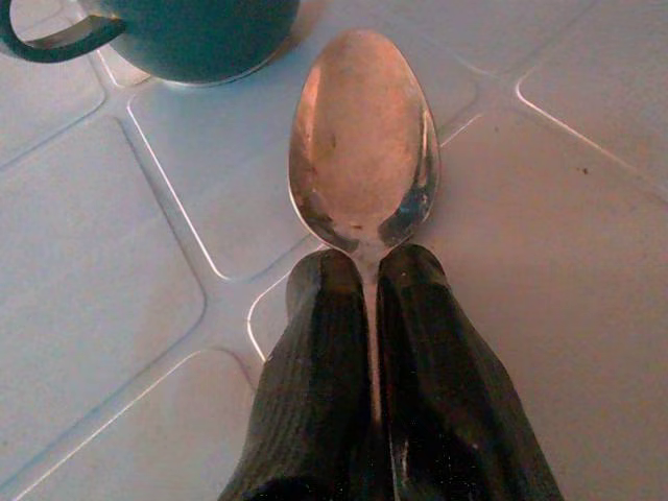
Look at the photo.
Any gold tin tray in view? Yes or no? no
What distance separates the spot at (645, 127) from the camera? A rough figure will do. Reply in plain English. From the viewpoint of this photo, the spot at (645, 127) is 127 millimetres away.
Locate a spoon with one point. (361, 145)
